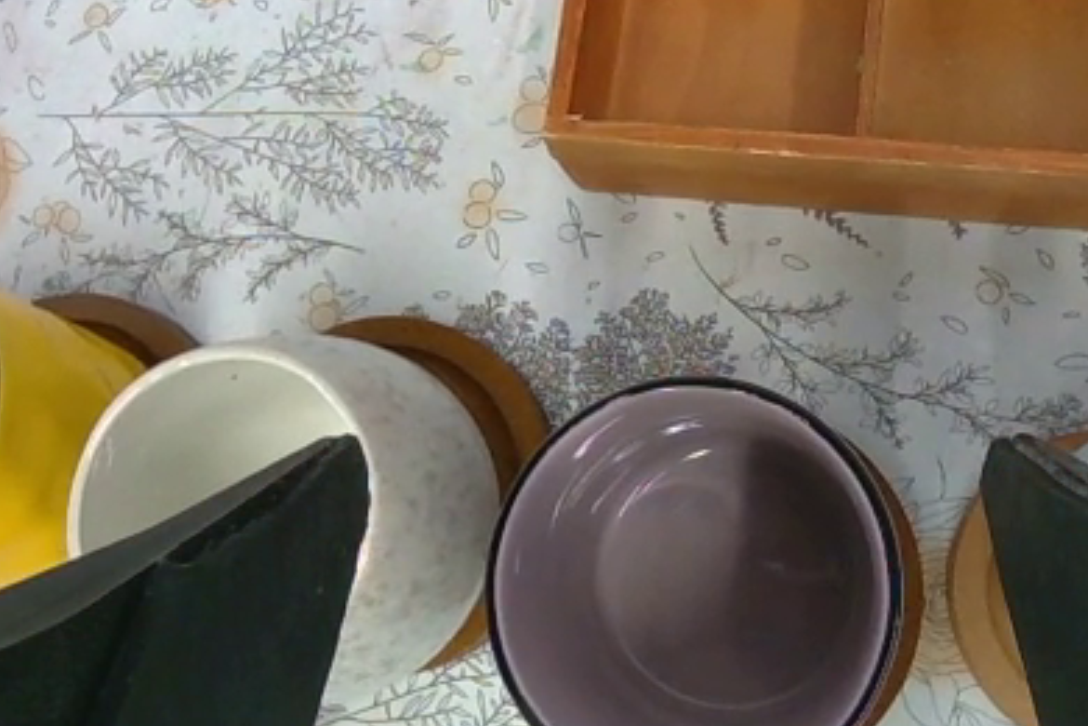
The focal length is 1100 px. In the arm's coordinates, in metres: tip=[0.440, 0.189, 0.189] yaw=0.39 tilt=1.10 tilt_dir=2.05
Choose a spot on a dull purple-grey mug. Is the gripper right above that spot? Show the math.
Dull purple-grey mug: at (698, 568)
Going straight down, the gripper lands at: (775, 520)
Error right in the picture ≈ -0.022 m
Error up in the picture ≈ -0.014 m
Picture right, in the arm's axes = (cos(yaw), sin(yaw)) = (cos(0.39), sin(0.39)) = (0.925, 0.380)
Picture up, in the arm's axes = (-sin(yaw), cos(yaw)) = (-0.380, 0.925)
Move = error right × picture right + error up × picture up = -0.022 × (0.925, 0.380) + (-0.014) × (-0.380, 0.925) = (-0.015, -0.021) m
New position = tip + move = (0.440, 0.189) + (-0.015, -0.021) = (0.425, 0.168) m
Distance to move = √((-0.015)² + (-0.021)²) = 0.026 m
Lined up (within 0.02 m)? 0.026 ≥ 0.02, so no
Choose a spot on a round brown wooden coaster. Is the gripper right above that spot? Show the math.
Round brown wooden coaster: at (492, 392)
Going straight down, the gripper lands at: (775, 520)
Error right in the picture ≈ -0.085 m
Error up in the picture ≈ 0.038 m
Picture right, in the arm's axes = (cos(yaw), sin(yaw)) = (cos(0.39), sin(0.39)) = (0.925, 0.380)
Picture up, in the arm's axes = (-sin(yaw), cos(yaw)) = (-0.380, 0.925)
Move = error right × picture right + error up × picture up = -0.085 × (0.925, 0.380) + 0.038 × (-0.380, 0.925) = (-0.093, 0.003) m
New position = tip + move = (0.440, 0.189) + (-0.093, 0.003) = (0.347, 0.192) m
Distance to move = √((-0.093)² + 0.003²) = 0.093 m
Lined up (within 0.02 m)? 0.093 ≥ 0.02, so no
